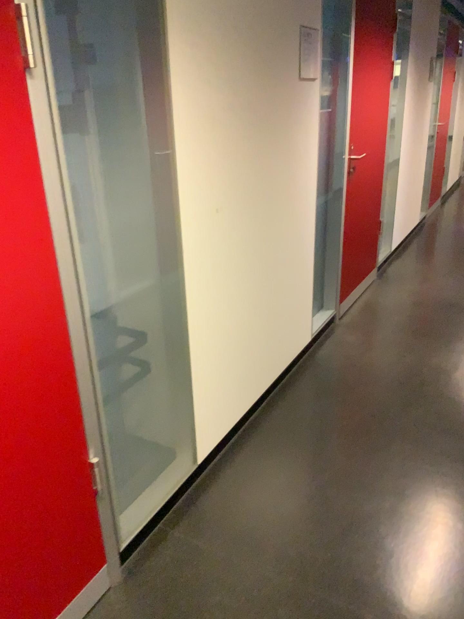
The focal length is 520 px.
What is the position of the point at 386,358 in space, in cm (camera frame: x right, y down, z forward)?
(90, 32, 299)

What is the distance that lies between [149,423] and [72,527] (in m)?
0.41

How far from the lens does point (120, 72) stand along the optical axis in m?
1.36

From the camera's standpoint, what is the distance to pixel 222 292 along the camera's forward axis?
201cm

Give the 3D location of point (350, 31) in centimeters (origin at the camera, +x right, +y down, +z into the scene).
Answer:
(66, -150, 285)

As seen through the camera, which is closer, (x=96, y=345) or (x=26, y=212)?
(x=26, y=212)

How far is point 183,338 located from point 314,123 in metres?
1.36

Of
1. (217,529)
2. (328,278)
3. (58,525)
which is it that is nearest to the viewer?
(58,525)

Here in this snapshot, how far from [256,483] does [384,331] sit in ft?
5.37

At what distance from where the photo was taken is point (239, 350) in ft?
7.31

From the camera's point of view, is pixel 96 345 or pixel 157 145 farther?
pixel 157 145

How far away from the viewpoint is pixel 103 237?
1414 mm

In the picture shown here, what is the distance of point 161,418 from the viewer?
5.89 ft

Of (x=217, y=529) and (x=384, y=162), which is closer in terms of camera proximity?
(x=217, y=529)

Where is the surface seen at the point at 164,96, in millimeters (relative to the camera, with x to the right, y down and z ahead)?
(-202, -622, 1562)

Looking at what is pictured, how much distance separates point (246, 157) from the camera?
78.6 inches

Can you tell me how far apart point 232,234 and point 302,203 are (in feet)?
2.36

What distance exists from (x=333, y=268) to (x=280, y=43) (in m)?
1.47

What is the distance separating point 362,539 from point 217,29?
5.84 feet

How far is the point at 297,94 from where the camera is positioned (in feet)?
7.61

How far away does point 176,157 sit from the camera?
1.63 meters

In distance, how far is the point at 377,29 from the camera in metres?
3.26

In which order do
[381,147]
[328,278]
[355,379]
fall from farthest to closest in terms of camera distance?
[381,147]
[328,278]
[355,379]
